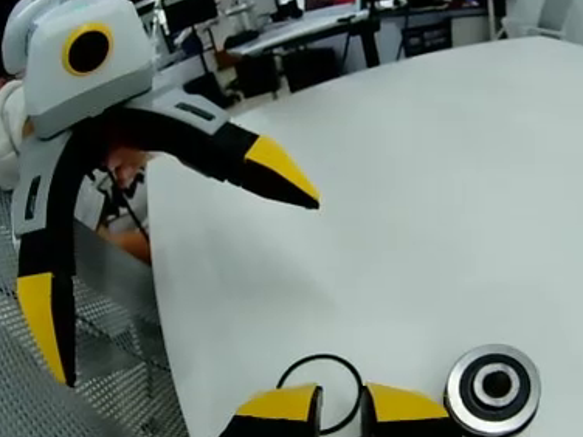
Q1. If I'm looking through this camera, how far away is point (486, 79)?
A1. Approximately 39.2 cm.

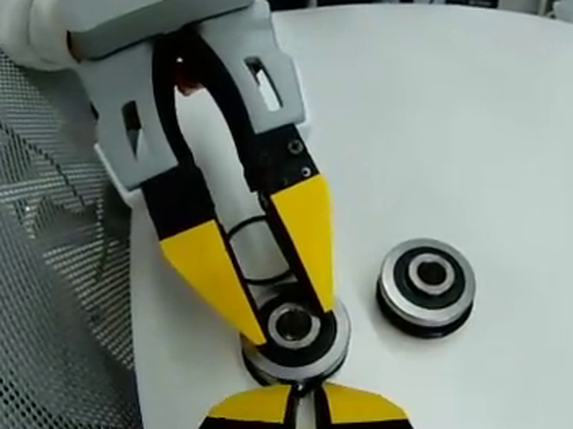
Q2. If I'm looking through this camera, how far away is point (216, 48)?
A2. Approximately 12.1 cm.

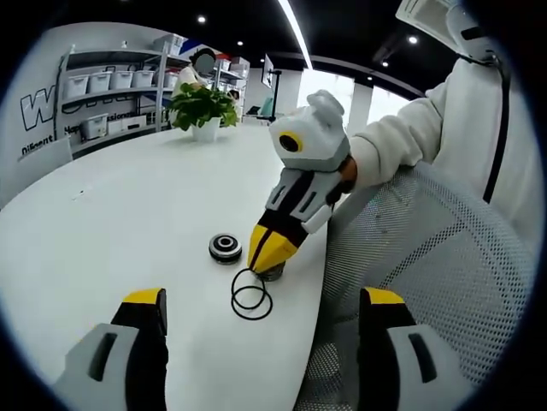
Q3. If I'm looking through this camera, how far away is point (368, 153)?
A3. Approximately 22.3 cm.

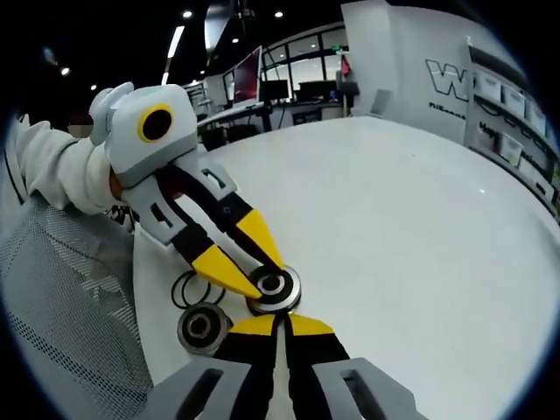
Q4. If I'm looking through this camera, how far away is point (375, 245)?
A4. Approximately 16.2 cm.

